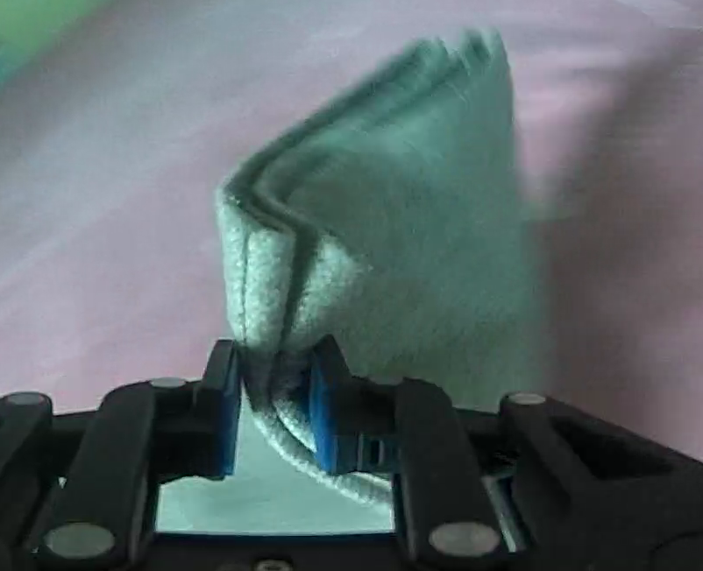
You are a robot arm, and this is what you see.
### Need the camera-distance difference: the point at <101, 120> minus the point at <199, 495>. Tell me briefly.
Around 39.0 centimeters, I think.

### Need the camera-distance difference: the point at <49, 27> minus the point at <536, 29>. Tell me briefly.
Around 118.1 centimeters, I think.

### Guess how far the point at <123, 337> is from the lens. Answer in a sentence.
That's 38.2 centimeters.

### What's the distance to the point at <127, 269> from the camera position? Answer in a sentence.
The point at <127, 269> sits about 42.8 centimeters away.

### In this picture, how far from the camera is the point at <54, 349>? Answer in a sentence.
That's 40.8 centimeters.

### how far away is the point at <101, 120> from the point at <123, 337>
Tell me briefly.
Roughly 35.8 centimeters.

